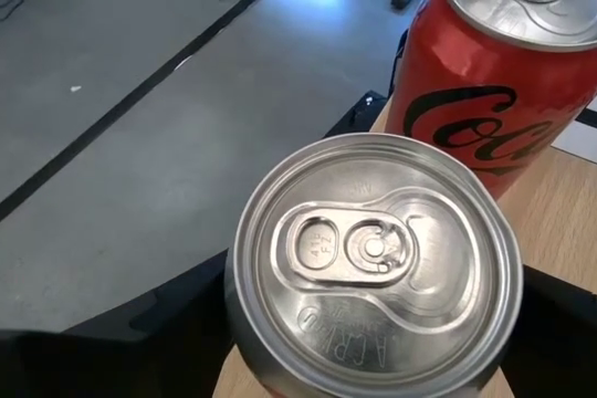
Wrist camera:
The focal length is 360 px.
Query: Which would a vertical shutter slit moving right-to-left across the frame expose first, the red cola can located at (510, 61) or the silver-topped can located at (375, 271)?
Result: the red cola can
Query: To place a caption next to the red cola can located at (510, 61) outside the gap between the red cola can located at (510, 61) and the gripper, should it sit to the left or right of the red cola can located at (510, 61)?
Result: right
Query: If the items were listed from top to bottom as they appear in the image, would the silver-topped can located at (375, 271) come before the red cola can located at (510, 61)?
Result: no
